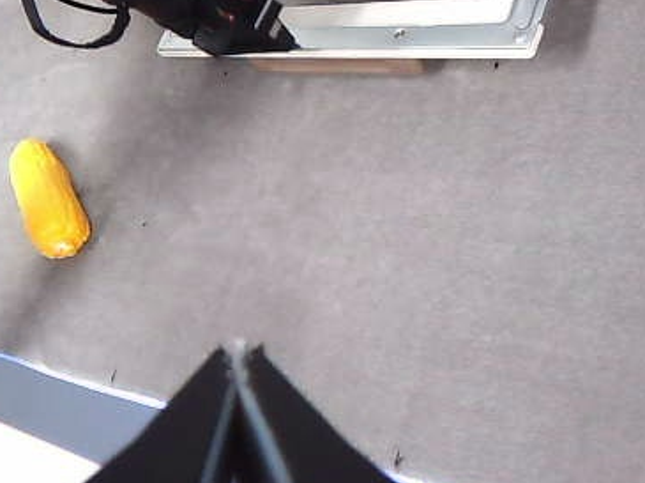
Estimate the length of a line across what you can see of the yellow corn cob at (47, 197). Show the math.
True size ~ 4.5 cm
Edge pixels: (20, 209), (73, 186)
Size in pixels = sqrt((73 - 20)**2 + (209 - 186)**2) = 58 px
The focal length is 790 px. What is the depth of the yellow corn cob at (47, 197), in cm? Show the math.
Distance = focal length * true size / size in pixels = 790 * 4.5 / 58 = 61.3 cm
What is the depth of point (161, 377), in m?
0.540
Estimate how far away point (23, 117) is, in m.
0.737
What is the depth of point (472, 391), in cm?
42.9
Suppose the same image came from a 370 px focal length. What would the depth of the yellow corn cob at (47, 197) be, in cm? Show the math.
Distance = focal length * true size / size in pixels = 370 * 4.5 / 58 = 28.7 cm
